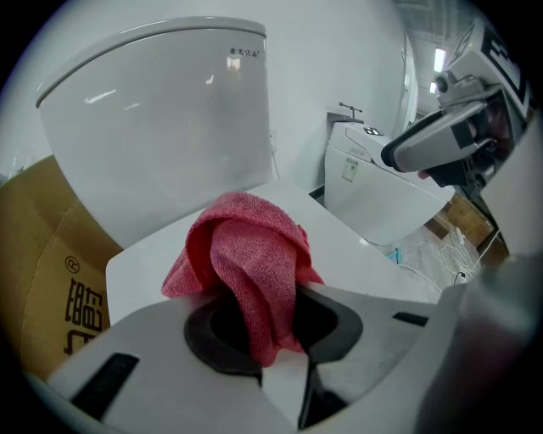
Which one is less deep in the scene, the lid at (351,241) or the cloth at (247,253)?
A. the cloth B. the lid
A
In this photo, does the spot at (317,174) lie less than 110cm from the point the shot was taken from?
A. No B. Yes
B
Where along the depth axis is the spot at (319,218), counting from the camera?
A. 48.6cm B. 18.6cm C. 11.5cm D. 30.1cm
B
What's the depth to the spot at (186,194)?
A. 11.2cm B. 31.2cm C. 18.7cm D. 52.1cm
C
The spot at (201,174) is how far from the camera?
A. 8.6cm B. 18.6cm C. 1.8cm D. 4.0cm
B
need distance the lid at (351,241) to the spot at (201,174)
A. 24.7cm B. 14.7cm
A
